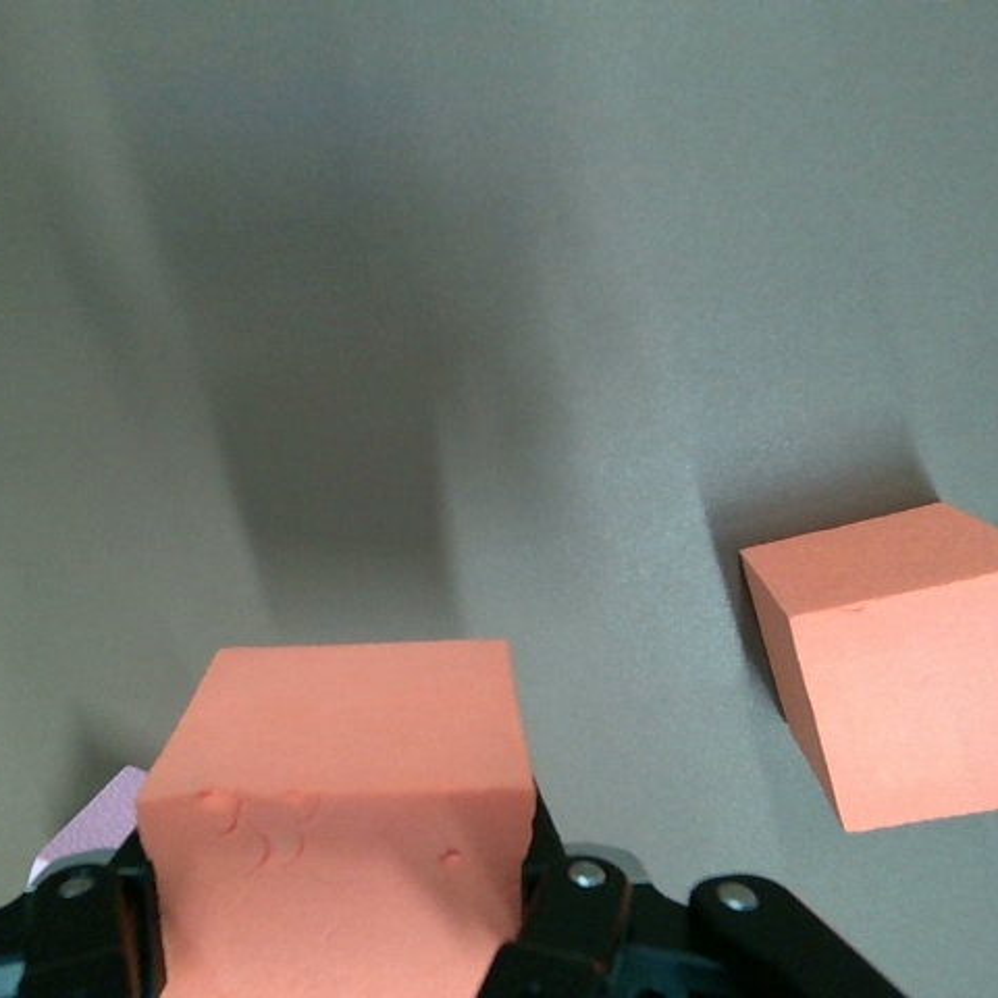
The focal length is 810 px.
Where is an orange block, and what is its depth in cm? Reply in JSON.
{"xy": [913, 624], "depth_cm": 18.9}
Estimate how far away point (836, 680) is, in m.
0.196
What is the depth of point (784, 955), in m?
0.092
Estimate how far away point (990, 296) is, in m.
0.223
